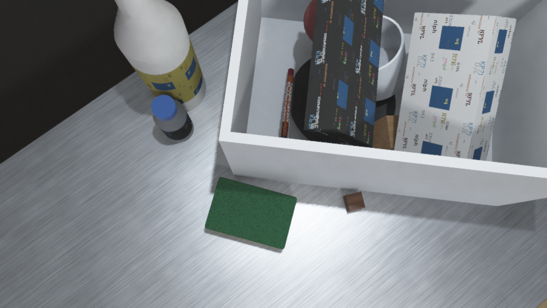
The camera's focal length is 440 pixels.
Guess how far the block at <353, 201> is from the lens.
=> 24.1 inches
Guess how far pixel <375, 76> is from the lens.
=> 20.1 inches
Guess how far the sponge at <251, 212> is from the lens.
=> 23.4 inches
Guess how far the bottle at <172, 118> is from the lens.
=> 22.0 inches
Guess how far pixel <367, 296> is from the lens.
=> 23.9 inches
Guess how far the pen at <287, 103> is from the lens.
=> 24.3 inches
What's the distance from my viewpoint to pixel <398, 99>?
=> 26.1 inches
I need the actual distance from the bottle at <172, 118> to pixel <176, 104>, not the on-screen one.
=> 0.8 inches
